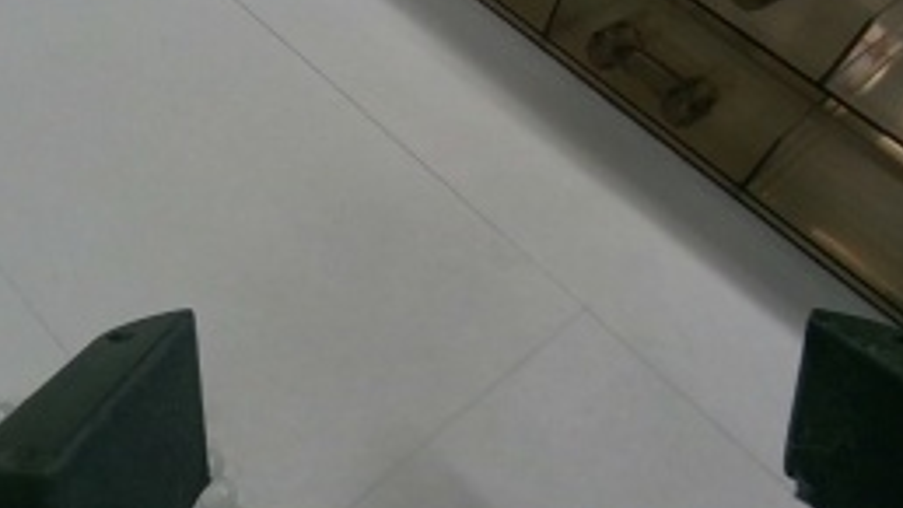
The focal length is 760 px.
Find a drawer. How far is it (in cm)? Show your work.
Location: (659, 54)
Opposite edges: (642, 111), (709, 17)
Size in pixels = √((709 − 642)² + (111 − 17)²) = 115 px
Actual size ≈ 3.0 cm
Distance from the camera = focal length × actual size ÷ size in pixels = 760 × 3.0 ÷ 115 = 19.8 cm
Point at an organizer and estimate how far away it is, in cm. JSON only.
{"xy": [883, 47], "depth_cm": 16.1}
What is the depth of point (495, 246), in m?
0.18
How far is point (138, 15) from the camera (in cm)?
19.8
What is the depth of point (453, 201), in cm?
18.3
